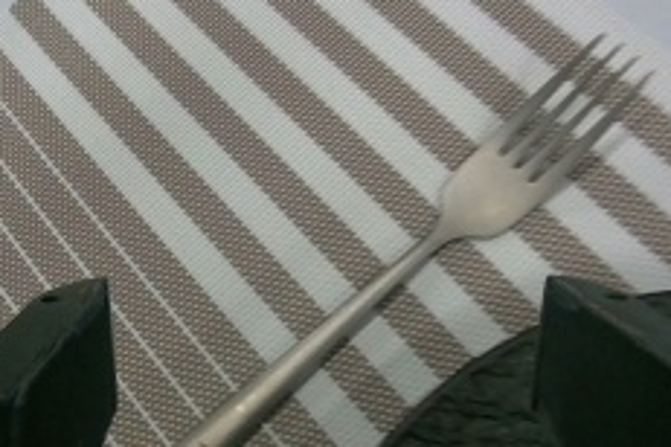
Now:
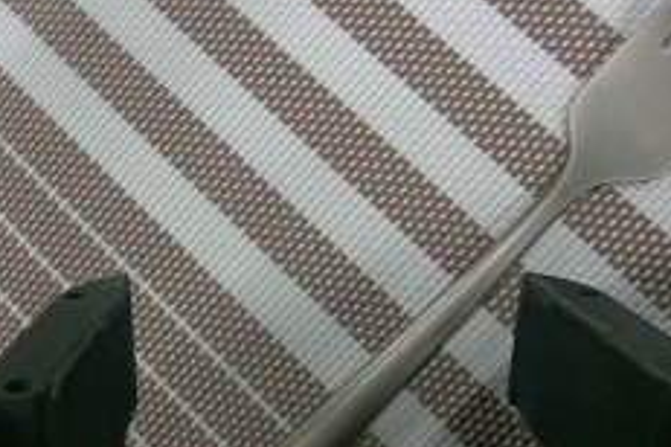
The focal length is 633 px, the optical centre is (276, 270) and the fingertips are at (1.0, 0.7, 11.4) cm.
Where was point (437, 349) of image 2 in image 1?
[343, 340]
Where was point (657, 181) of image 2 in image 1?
[497, 239]
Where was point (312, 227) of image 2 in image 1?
[264, 251]
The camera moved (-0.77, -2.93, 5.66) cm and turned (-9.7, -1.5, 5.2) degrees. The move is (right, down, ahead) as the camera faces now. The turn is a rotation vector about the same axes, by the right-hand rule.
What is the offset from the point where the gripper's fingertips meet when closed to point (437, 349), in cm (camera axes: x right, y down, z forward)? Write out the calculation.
In image 1: (343, 340)
Lens distortion: small
Without the rotation = (343, 340) rotated by (9.7, 1.5, -5.2) degrees = (361, 226)
Shift in y = 226 - 349 = -123 px
Pixels from centre = 226 - 270 = -44 px
Depth = (focal length * move down - pixels from centre * move ahead) / shift = (633 * (-2.93) - (-44) * 5.66) / (-123) = (-1854.69 - (-249.04)) / (-123) = -1605.65 / (-123) = 13.1 cm
Right of the camera = (x - centre x) * depth / focal length = (437 - 276) * 13.1 / 633 = 3.3 cm
Down from the camera = (y - centre y) * depth / focal length = (349 - 270) * 13.1 / 633 = 1.6 cm
Offset = (right, down, depth) - fingertips = (3.3, 1.6, 13.1) - (1.0, 0.7, 11.4) = (2.3, 0.9, 1.7) cm
Would the fingertips close on that exact spot? maybe
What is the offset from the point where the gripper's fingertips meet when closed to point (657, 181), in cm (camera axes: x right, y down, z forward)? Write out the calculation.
In image 1: (497, 239)
Lens distortion: small
Without the rotation = (497, 239) rotated by (9.7, 1.5, -5.2) degrees = (513, 107)
Shift in x = 513 - 657 = -144 px
Pixels from centre = 513 - 276 = 237 px
Depth = (focal length * move right - pixels from centre * move ahead) / shift = (633 * (-0.77) - 237 * 5.66) / (-144) = (-487.41 - 1341.42) / (-144) = -1828.83 / (-144) = 12.7 cm
Right of the camera = (x - centre x) * depth / focal length = (657 - 276) * 12.7 / 633 = 7.6 cm
Down from the camera = (y - centre y) * depth / focal length = (181 - 270) * 12.7 / 633 = -1.8 cm
Offset = (right, down, depth) - fingertips = (7.6, -1.8, 12.7) - (1.0, 0.7, 11.4) = (6.6, -2.5, 1.3) cm
Would the fingertips close on that exact spot? no
